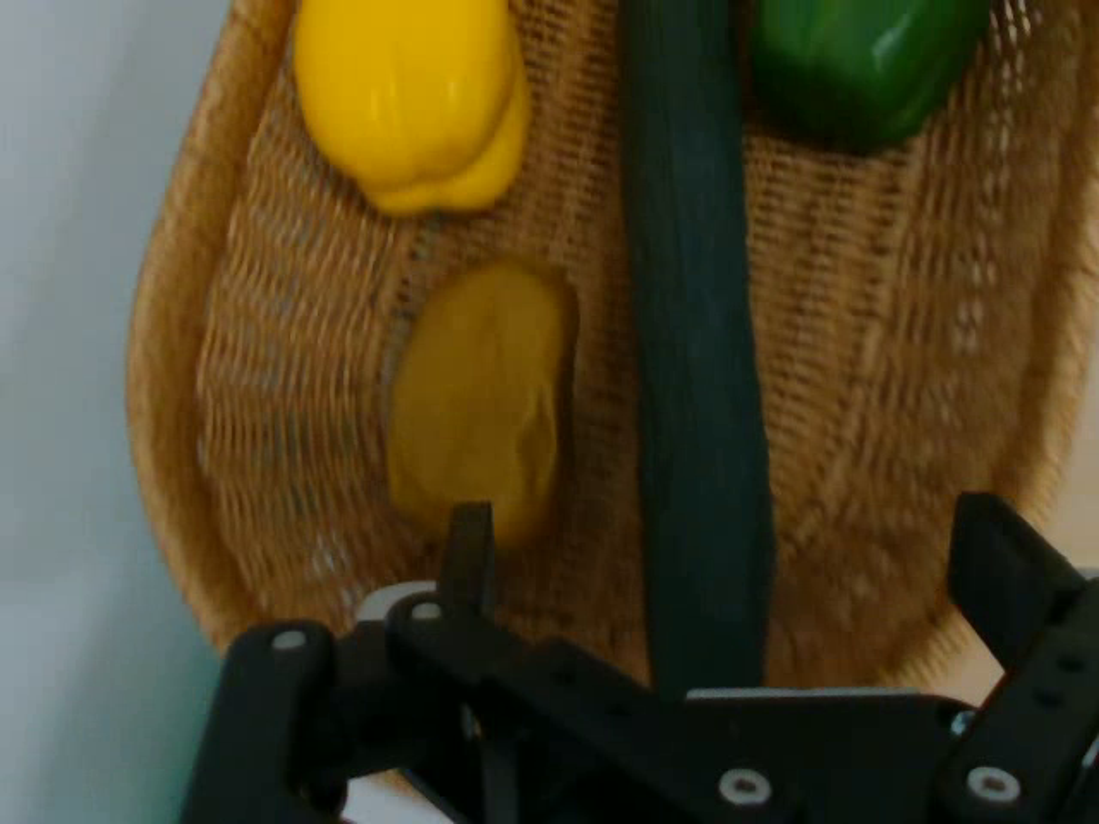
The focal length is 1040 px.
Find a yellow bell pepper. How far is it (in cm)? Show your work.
Location: (414, 90)
Endpoints: (303, 108), (529, 108)
Apparent size = 529 - 303 = 226 px
Real size ≈ 7.2 cm
Distance from the camera = focal length * real size / apparent size = 1040 * 7.2 / 226 = 33.1 cm
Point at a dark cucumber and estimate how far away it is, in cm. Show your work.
Location: (704, 438)
Endpoints: (641, 349), (752, 343)
Apparent size = sqrt((752 - 641)^2 + (349 - 343)^2) = 111 px
Real size ≈ 3.0 cm
Distance from the camera = focal length * real size / apparent size = 1040 * 3.0 / 111 = 28.1 cm
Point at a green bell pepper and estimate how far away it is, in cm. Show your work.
Location: (852, 72)
Endpoints: (754, 75), (960, 75)
Apparent size = 960 - 754 = 206 px
Real size ≈ 6.1 cm
Distance from the camera = focal length * real size / apparent size = 1040 * 6.1 / 206 = 30.8 cm
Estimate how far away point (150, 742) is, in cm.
35.0
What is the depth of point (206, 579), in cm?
30.9
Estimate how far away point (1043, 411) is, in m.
0.256
